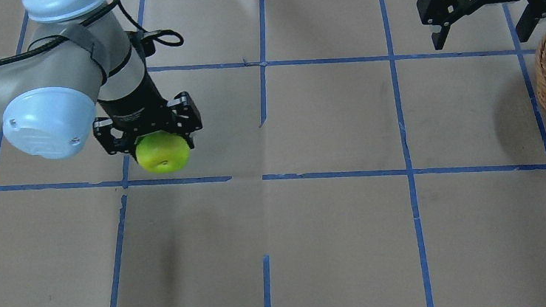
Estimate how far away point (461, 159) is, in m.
0.875
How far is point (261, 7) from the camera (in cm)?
103.7
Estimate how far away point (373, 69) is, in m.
0.961
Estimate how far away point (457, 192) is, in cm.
85.4
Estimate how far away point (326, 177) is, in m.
0.875
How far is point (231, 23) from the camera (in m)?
1.029
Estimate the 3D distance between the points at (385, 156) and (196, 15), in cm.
47.6
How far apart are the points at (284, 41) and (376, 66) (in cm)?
18.2
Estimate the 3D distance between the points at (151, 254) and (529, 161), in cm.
64.8
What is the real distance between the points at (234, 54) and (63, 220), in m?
0.436
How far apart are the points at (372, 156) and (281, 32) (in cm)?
31.3
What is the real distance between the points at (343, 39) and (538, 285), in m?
0.548
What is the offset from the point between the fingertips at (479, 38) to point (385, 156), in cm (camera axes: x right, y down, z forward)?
-2.1, 11.1, 32.1
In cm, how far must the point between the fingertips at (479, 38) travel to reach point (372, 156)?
34.1
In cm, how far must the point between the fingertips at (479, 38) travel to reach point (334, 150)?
36.1
